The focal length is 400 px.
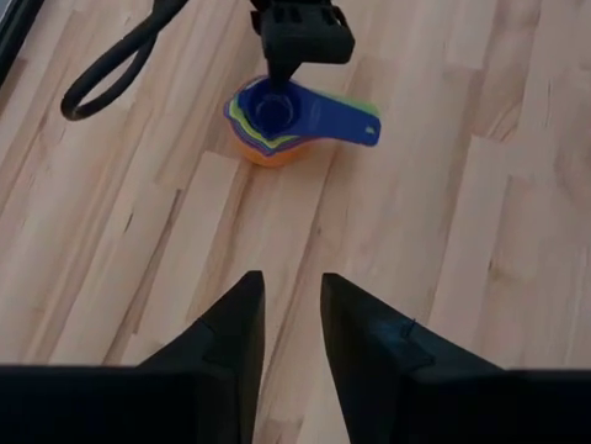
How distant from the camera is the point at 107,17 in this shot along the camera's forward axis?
0.456m

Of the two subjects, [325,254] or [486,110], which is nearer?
[325,254]

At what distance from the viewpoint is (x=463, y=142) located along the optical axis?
449mm

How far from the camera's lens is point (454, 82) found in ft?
1.525

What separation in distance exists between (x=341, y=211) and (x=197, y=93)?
0.208 m

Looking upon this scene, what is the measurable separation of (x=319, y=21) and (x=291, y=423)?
34.0cm

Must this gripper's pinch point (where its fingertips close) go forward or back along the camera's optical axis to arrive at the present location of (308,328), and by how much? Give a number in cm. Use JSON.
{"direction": "forward", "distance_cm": 28.6}

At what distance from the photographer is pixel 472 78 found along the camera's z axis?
467 millimetres

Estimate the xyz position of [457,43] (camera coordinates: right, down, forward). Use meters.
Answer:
(0.186, -0.206, 0.476)

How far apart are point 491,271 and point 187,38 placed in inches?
16.54

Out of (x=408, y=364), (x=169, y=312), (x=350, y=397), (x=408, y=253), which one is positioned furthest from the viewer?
(x=408, y=253)

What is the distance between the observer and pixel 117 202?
0.410 meters

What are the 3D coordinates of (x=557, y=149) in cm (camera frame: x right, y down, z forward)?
(28.3, -7.8, 45.4)

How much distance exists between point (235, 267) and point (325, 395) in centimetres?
15.2

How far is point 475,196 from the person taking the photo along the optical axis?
1.432 feet

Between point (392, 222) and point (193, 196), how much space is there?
0.688 ft

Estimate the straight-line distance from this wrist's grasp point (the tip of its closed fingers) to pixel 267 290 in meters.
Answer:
0.297

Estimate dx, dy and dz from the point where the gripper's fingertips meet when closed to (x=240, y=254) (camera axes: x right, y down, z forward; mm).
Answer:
(-58, 13, 297)

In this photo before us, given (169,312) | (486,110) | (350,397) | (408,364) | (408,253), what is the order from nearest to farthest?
(408,364) < (350,397) < (169,312) < (408,253) < (486,110)

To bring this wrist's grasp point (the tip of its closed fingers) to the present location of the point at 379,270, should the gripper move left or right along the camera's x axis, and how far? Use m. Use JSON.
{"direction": "right", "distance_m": 0.084}

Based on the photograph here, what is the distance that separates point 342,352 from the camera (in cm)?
9.0

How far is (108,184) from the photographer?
1.356 feet

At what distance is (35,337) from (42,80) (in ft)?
0.935

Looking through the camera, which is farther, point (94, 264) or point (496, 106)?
point (496, 106)

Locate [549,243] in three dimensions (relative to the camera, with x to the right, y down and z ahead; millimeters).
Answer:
(262, 22, 431)

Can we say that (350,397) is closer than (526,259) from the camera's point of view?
Yes

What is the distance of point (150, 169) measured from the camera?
42.0 centimetres
